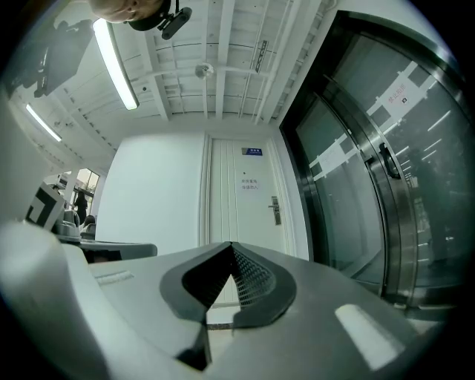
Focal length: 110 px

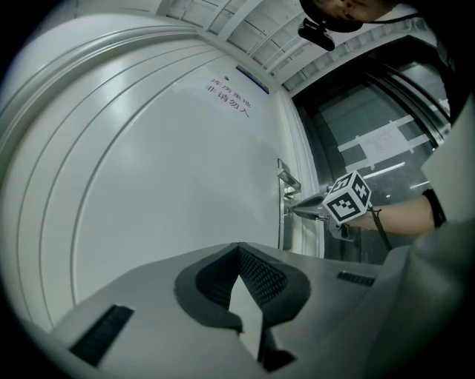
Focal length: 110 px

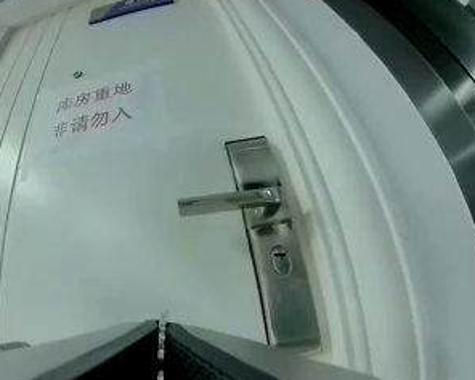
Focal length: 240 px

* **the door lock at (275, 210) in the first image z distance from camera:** 1.3m
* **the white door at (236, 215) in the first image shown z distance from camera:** 1.2m
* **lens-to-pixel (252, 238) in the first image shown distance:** 1.1m
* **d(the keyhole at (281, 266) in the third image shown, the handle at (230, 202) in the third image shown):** 0.1m
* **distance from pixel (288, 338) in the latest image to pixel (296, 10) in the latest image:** 0.7m
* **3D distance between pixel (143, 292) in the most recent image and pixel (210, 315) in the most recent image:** 0.1m
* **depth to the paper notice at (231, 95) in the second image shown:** 0.4m
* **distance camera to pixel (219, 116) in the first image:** 1.7m
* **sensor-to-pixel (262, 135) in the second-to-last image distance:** 0.4m
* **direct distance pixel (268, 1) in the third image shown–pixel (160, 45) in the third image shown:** 0.3m
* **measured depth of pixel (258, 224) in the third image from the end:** 1.2m
